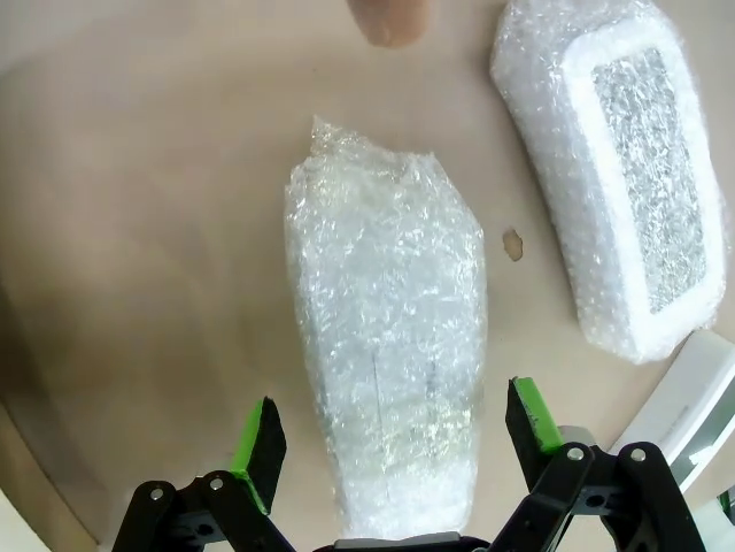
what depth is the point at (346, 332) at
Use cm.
11.3
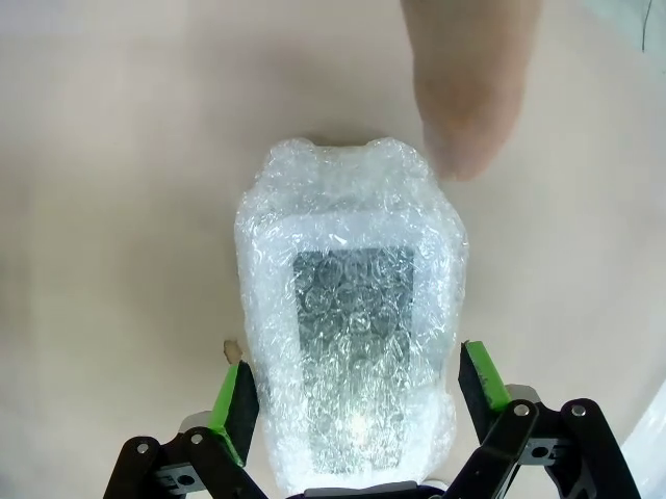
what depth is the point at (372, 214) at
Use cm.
11.7
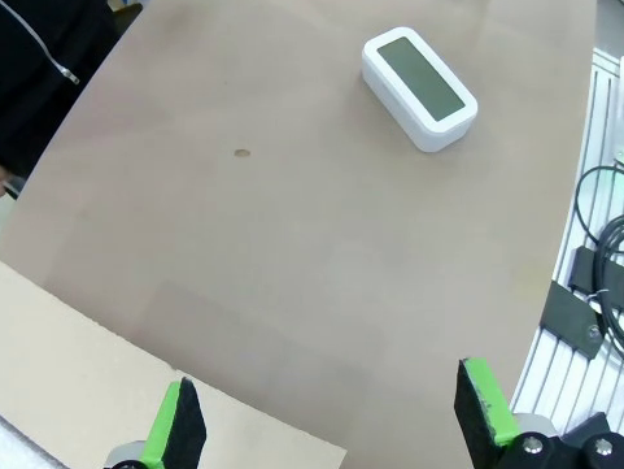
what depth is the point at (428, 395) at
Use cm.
41.9
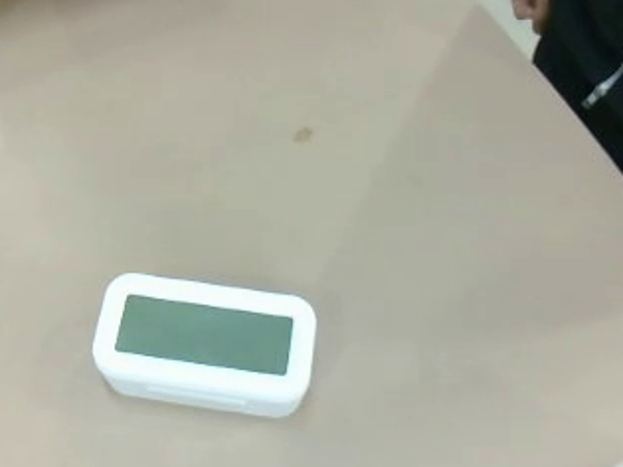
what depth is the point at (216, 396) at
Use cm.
42.8
